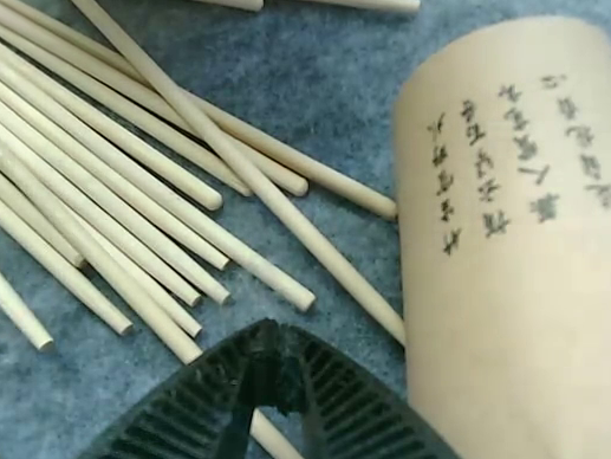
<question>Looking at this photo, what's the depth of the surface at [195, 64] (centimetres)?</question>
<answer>about 17.6 cm</answer>
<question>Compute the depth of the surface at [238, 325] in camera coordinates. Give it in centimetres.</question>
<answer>about 15.0 cm</answer>
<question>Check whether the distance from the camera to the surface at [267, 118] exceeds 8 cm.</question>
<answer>yes</answer>
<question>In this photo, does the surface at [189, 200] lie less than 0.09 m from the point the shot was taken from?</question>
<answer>no</answer>
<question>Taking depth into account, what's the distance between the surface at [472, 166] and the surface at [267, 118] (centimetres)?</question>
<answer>about 8.2 cm</answer>
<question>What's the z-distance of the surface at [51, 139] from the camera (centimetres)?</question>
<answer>about 16.8 cm</answer>
